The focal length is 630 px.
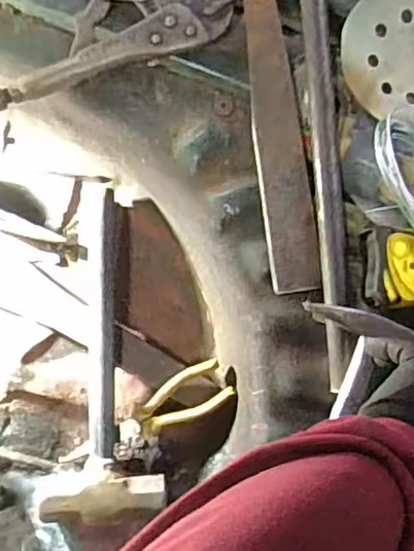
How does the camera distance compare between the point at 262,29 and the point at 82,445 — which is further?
the point at 82,445

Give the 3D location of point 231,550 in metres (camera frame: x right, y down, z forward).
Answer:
(0.009, 0.104, 0.225)

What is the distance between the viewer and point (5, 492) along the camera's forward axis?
26.35 inches

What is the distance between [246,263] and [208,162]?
9.4 cm

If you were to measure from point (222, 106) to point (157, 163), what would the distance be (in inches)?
3.06

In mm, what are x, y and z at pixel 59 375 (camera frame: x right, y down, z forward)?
(-157, 110, 687)

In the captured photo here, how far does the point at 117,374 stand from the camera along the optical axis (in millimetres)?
705

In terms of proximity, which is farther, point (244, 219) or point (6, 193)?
point (6, 193)

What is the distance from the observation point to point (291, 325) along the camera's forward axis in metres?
0.560

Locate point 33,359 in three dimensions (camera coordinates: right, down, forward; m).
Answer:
(-0.182, 0.092, 0.685)

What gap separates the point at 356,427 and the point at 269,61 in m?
0.348

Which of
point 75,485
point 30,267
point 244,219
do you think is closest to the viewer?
point 244,219

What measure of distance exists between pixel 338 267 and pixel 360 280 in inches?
0.96

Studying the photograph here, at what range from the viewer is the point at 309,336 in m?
0.556

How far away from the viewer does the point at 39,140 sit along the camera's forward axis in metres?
0.715

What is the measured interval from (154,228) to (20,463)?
0.942 feet

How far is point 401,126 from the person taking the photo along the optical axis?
547 millimetres

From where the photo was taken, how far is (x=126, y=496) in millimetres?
633

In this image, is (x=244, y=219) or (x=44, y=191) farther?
(x=44, y=191)

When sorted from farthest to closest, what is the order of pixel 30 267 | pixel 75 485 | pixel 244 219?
pixel 30 267
pixel 75 485
pixel 244 219

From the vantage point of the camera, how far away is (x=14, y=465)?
665 millimetres

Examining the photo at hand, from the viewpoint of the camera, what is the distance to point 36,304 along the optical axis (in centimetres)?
71.0
